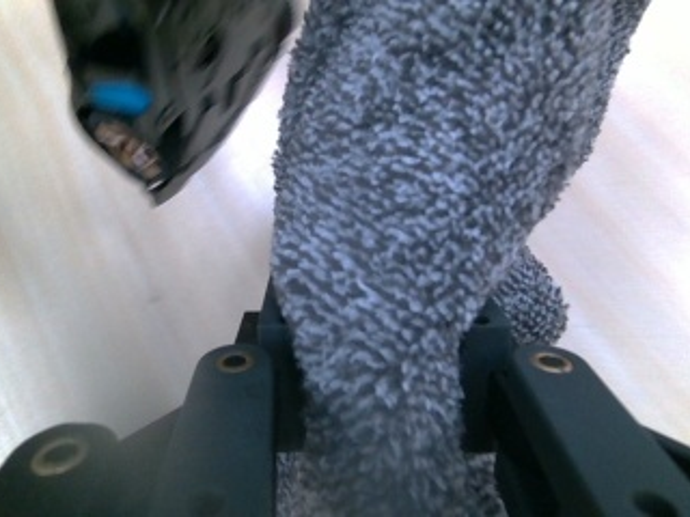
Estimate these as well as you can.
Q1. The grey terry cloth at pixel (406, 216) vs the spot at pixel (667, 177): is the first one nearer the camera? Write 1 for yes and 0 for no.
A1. 1

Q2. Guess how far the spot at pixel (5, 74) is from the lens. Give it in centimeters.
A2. 21.5 centimeters

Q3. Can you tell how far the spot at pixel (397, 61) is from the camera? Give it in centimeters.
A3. 7.2 centimeters

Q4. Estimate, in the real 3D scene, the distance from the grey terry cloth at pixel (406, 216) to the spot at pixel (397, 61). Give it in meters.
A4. 0.024 meters

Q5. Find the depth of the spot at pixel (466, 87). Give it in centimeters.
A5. 7.0 centimeters

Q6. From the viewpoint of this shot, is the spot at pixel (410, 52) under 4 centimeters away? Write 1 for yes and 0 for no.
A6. 0

